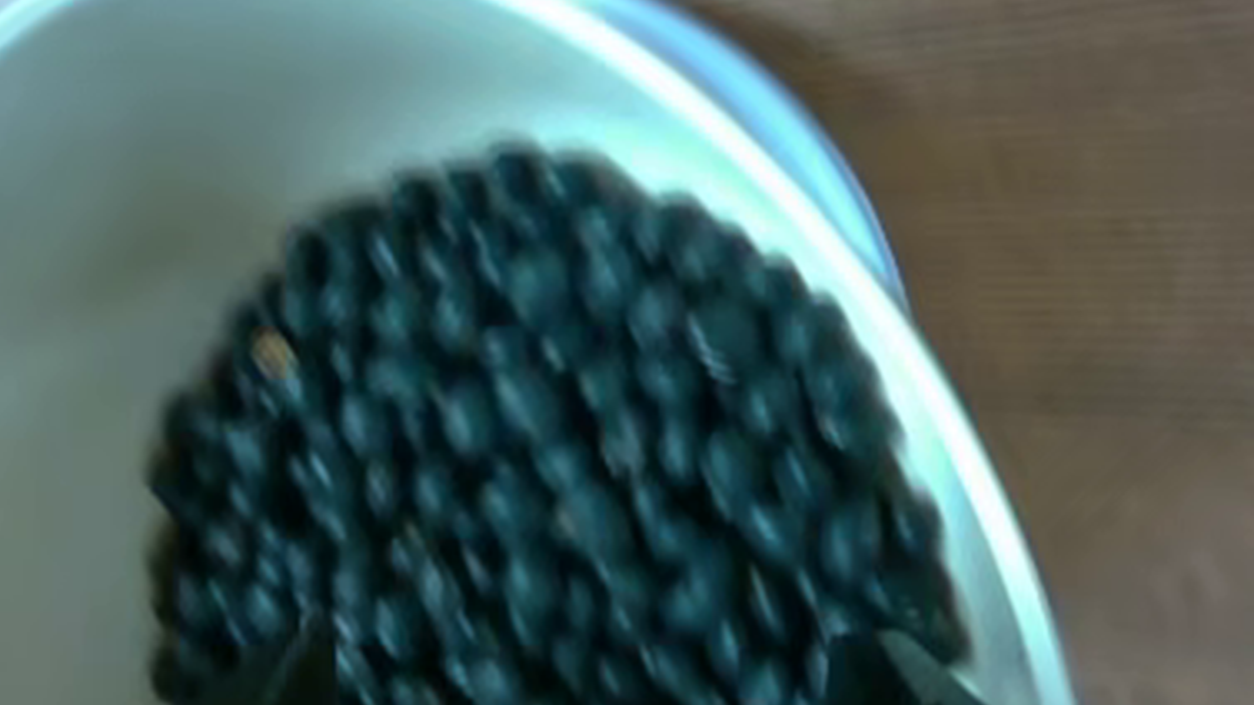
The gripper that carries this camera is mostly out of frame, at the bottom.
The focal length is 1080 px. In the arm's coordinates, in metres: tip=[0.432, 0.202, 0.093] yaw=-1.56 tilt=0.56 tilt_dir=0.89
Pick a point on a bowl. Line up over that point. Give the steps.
Bowl: pixel (254, 54)
Going straight down, the gripper lands at: (756, 530)
Error right in the picture ≈ -0.074 m
Error up in the picture ≈ 0.063 m
Picture right, in the arm's axes = (cos(yaw), sin(yaw)) = (cos(-1.56), sin(-1.56)) = (0.011, -1.000)
Picture up, in the arm's axes = (-sin(yaw), cos(yaw)) = (1.000, 0.011)
Move = error right × picture right + error up × picture up = -0.074 × (0.011, -1.000) + 0.063 × (1.000, 0.011) = (0.062, 0.075) m
Target = tip + move = (0.432, 0.202) + (0.062, 0.075) = (0.494, 0.277) m
Distance to move = √(0.062² + 0.075²) = 0.097 m
Lined up already (within 0.02 m)? 0.097 ≥ 0.02, so no
